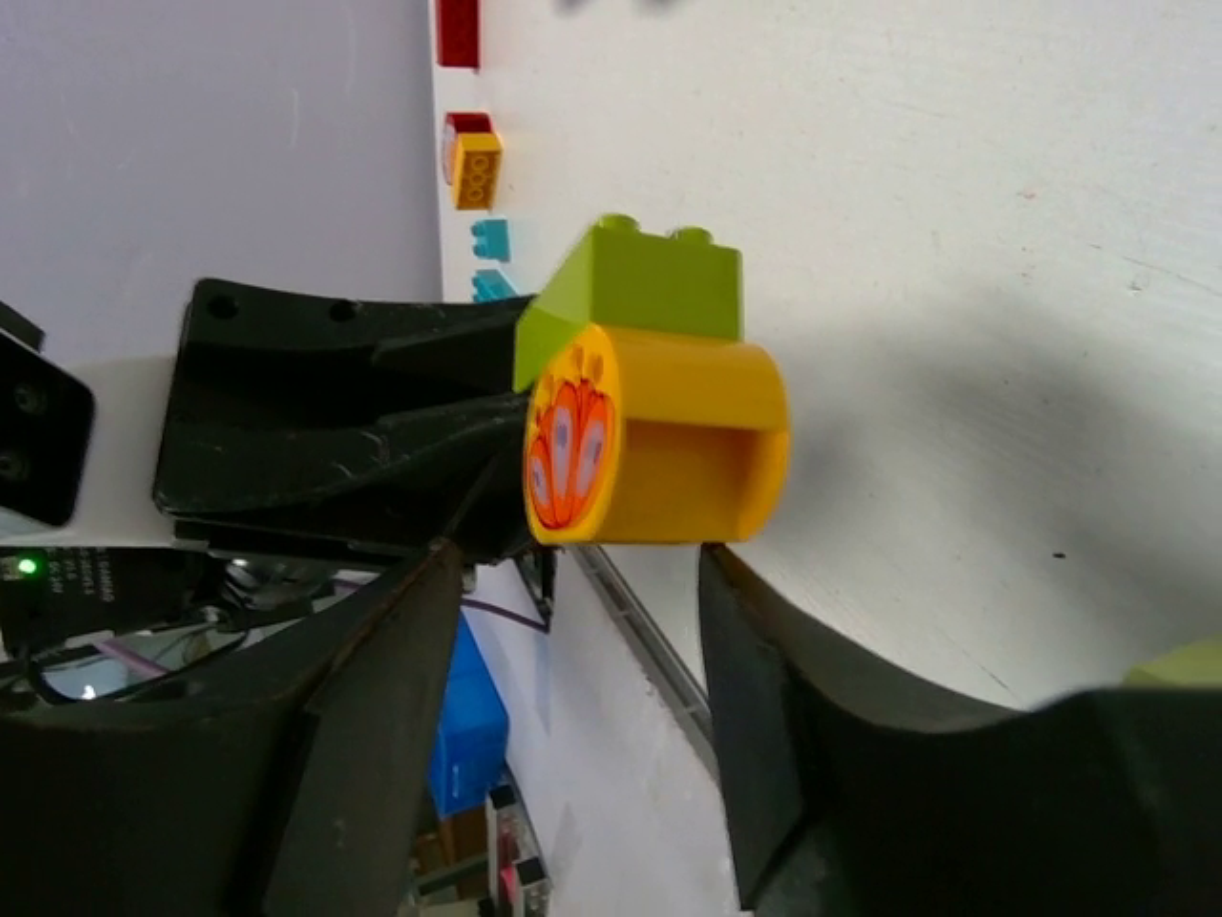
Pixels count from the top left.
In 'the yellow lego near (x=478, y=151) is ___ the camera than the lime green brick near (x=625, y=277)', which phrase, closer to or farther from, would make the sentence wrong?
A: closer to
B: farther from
A

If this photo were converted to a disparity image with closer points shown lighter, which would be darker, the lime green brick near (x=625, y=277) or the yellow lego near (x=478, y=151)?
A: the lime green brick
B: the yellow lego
B

